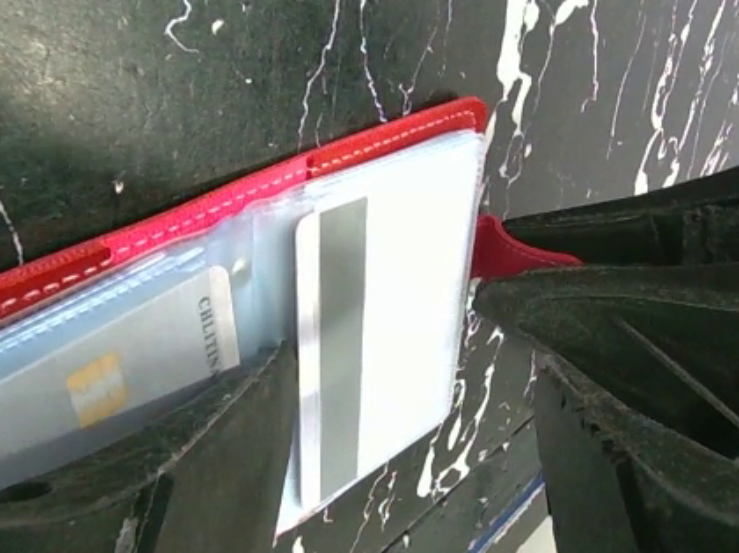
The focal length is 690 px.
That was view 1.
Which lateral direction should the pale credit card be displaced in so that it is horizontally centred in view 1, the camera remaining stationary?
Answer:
right
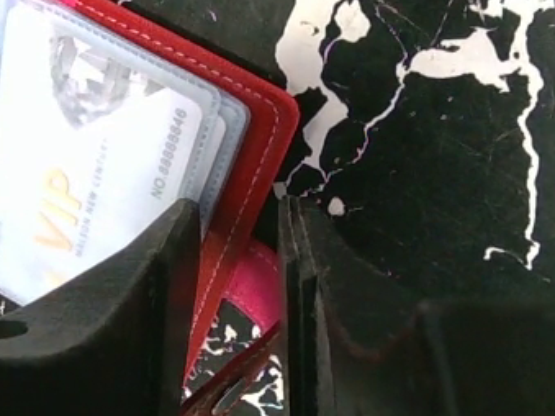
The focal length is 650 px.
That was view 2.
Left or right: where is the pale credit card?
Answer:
left
